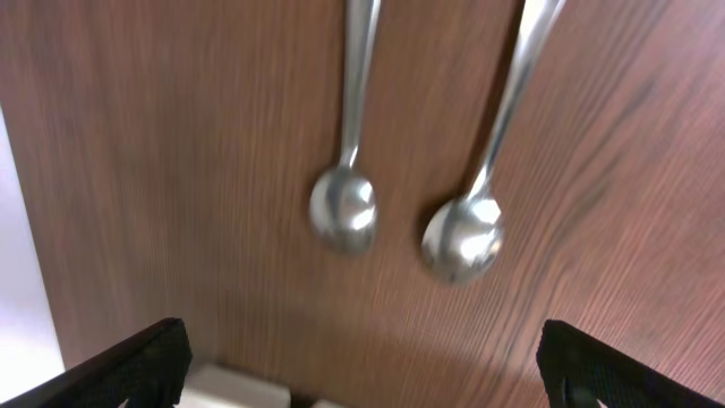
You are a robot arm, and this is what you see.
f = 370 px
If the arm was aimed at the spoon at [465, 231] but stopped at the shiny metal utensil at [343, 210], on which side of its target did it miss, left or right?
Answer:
left
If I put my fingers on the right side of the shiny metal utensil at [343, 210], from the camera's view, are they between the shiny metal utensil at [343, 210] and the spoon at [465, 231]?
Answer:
yes
